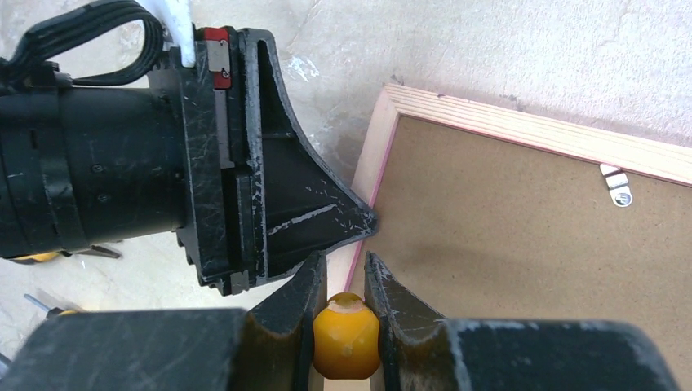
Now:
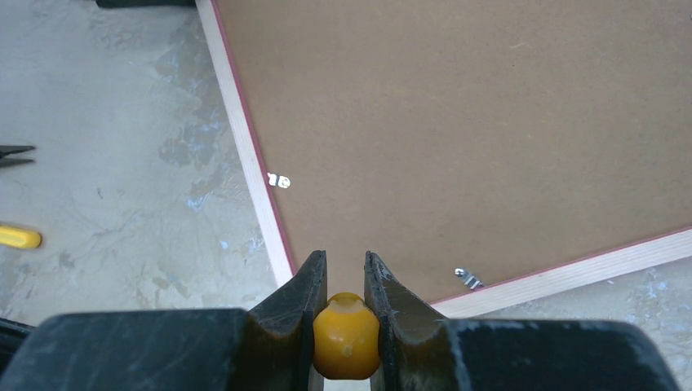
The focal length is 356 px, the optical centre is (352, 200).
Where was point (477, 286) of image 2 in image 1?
out of view
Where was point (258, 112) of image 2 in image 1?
hidden
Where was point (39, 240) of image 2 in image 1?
hidden
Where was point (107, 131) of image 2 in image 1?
hidden
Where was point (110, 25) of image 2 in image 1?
hidden
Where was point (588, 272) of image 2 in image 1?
out of view
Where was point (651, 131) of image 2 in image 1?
out of view
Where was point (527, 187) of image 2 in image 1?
out of view
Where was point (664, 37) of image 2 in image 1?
out of view
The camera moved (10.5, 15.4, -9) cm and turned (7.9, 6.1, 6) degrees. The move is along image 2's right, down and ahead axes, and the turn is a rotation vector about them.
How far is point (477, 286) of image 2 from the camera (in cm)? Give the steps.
Same point in image 1: out of view, so can't triangulate
Depth by eye ~ 23.1 cm
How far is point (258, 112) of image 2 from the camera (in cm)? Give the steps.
Same point in image 1: hidden, so can't triangulate
Depth by eye ~ 28.1 cm
